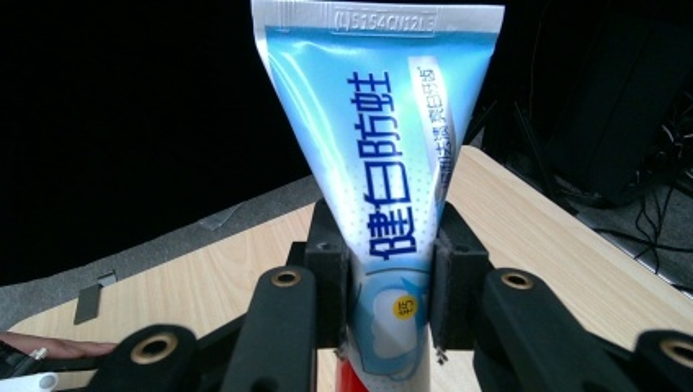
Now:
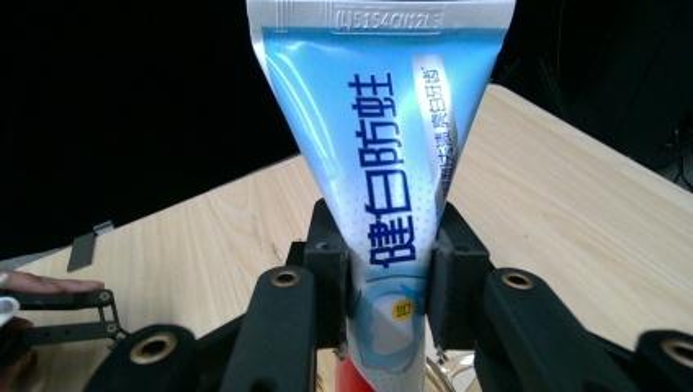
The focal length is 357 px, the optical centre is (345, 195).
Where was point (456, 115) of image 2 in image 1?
moved
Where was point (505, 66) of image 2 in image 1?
[484, 107]
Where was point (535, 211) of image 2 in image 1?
hidden
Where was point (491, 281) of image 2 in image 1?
on the gripper
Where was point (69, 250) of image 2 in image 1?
[75, 302]
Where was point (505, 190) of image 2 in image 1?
hidden
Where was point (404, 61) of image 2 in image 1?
moved
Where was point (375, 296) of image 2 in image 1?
moved
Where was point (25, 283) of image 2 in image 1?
[51, 349]
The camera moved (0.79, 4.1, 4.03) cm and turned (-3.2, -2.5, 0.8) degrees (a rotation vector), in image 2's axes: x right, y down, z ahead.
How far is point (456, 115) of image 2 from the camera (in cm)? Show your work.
In image 1: it moved, so can't triangulate
Depth ≈ 8.3 cm
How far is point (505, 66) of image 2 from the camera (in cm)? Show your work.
In image 1: (484, 107)
Lens distortion: small
Corrected for the turn = (484, 107) rotated by (3.2, 2.5, -0.8) degrees = (503, 82)
Disparity in y = 82 - 66 = 16 px
Pixels from centre = 82 - 195 = -113 px
Depth = (focal length × move down - pixels from centre × move ahead) / disparity = (357 × 4.1 - (-113) × 4.03) / 16 = (1463.7 - (-455.39)) / 16 = 1919.09 / 16 = 119.9 cm
